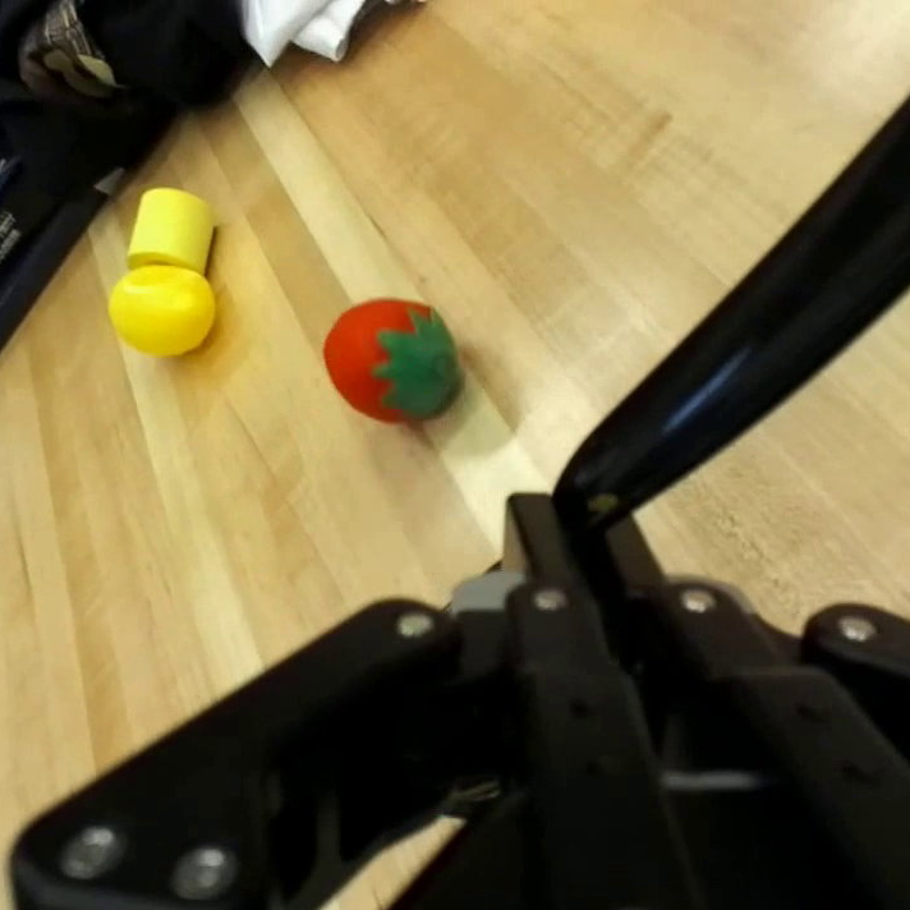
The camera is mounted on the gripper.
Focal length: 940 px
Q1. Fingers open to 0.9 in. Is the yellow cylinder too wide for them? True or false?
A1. True

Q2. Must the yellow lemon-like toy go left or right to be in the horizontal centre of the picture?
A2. Right

